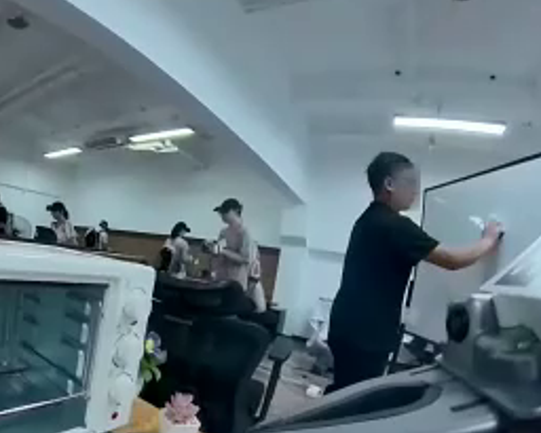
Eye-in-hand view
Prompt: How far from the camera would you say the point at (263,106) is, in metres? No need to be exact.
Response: Approx. 3.47 metres

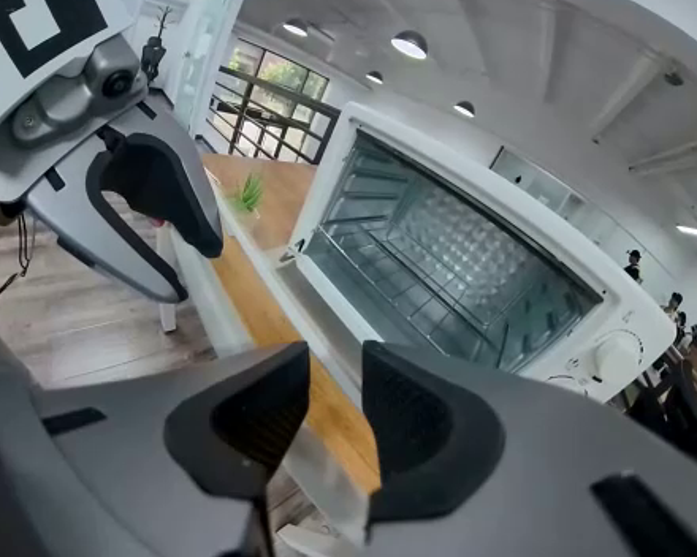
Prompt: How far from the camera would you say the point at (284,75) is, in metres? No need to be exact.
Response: Approx. 4.59 metres

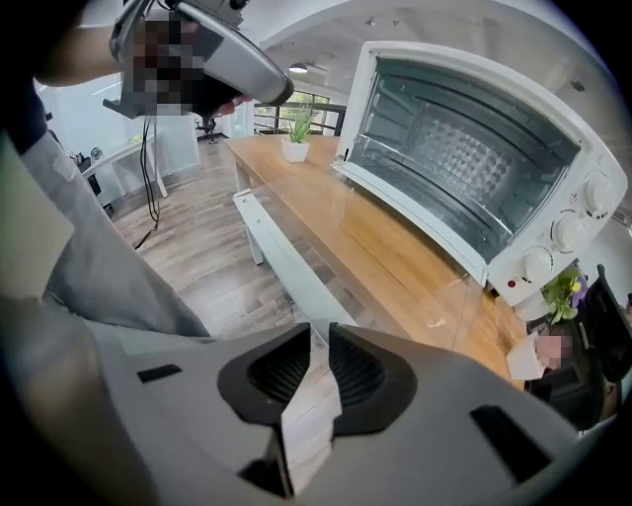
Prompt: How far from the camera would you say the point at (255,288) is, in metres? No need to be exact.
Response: Approx. 0.90 metres

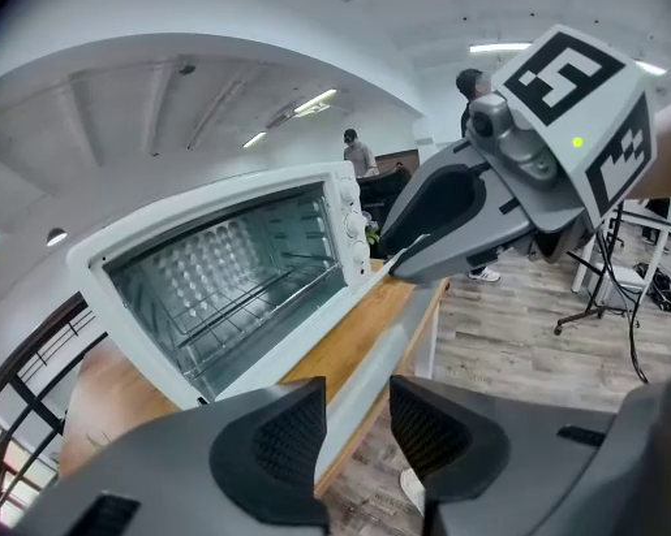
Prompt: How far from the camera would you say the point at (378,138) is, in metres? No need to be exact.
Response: Approx. 4.23 metres

